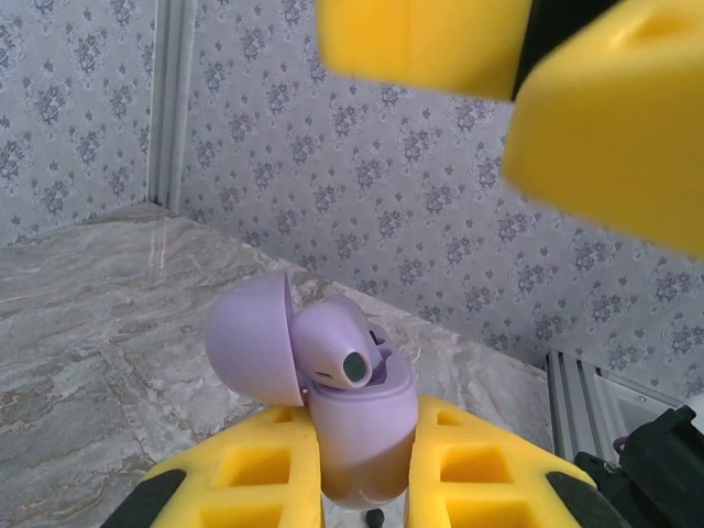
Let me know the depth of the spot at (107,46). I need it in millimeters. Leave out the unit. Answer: 597
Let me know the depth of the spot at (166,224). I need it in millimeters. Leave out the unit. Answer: 694
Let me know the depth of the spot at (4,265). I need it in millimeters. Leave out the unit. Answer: 508
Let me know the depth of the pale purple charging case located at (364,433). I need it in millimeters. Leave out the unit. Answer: 71
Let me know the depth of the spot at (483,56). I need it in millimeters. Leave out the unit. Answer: 100
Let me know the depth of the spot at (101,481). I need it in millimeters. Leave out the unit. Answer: 327
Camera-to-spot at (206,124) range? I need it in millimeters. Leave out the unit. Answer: 737
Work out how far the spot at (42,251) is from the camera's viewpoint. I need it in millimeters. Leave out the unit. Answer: 550
